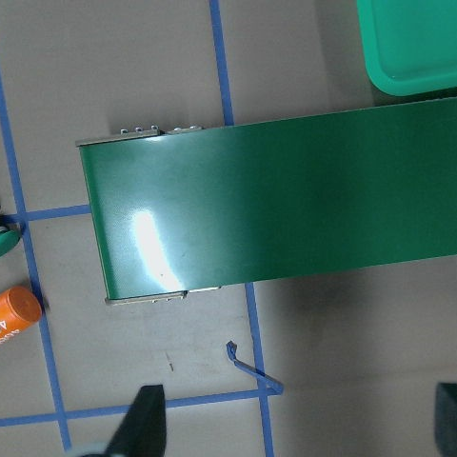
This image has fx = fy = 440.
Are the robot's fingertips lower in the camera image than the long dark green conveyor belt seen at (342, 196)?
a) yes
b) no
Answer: a)
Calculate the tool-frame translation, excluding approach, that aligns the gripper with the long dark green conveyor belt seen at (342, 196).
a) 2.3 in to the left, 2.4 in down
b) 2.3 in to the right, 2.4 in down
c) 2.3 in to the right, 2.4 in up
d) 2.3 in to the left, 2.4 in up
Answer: c)
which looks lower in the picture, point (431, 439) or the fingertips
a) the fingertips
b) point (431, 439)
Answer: b)
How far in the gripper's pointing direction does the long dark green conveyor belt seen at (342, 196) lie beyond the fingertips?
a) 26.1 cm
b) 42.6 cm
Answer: a)
